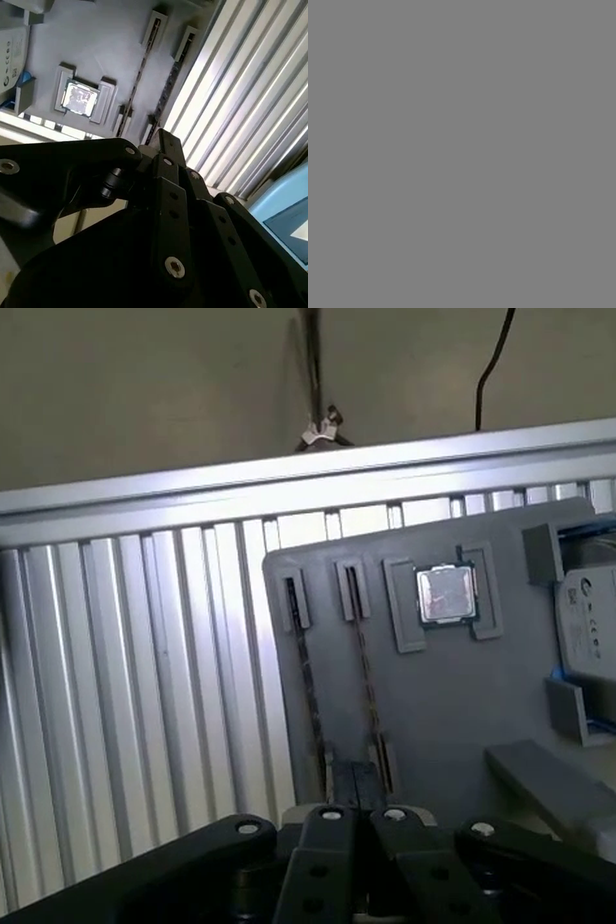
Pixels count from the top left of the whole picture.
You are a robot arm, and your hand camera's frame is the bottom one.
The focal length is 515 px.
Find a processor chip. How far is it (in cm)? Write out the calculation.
Position in the image: (445, 591)
Endpoints: (444, 564), (450, 622)
Apparent span = √((450 − 444)² + (622 − 564)²) = 58 px
True span ≈ 3.5 cm
Distance from the camera = focal length × true span / apparent span = 515 × 3.5 / 58 = 31.1 cm
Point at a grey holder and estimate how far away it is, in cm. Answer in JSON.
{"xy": [442, 703], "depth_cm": 31.9}
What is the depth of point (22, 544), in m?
0.325
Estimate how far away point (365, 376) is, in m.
1.043
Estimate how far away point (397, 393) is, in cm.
104.2
